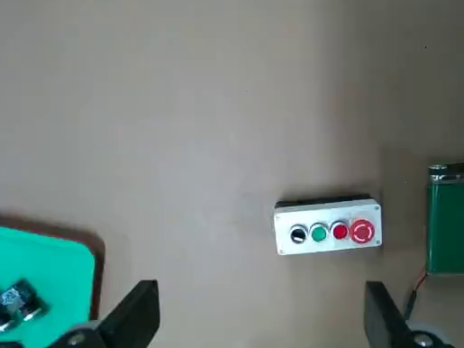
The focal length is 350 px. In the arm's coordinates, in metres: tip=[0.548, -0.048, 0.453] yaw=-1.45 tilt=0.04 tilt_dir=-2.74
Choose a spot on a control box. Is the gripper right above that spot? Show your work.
Control box: at (340, 223)
Where the gripper would land: (279, 159)
Offset right in the image ≈ 0.095 m
Offset up in the image ≈ -0.091 m
Image right, in the arm's axes = (cos(yaw), sin(yaw)) = (cos(-1.45), sin(-1.45)) = (0.121, -0.993)
Image up, in the arm's axes = (-sin(yaw), cos(yaw)) = (0.993, 0.121)
Move = offset right * image right + offset up * image up = 0.095 * (0.121, -0.993) + (-0.091) * (0.993, 0.121) = (-0.079, -0.105) m
Target = tip + move = (0.548, -0.048) + (-0.079, -0.105) = (0.469, -0.153) m
Distance to move = sqrt((-0.079)^2 + (-0.105)^2) = 0.131 m
Lined up (within 0.02 m)? 0.131 >= 0.02, so no
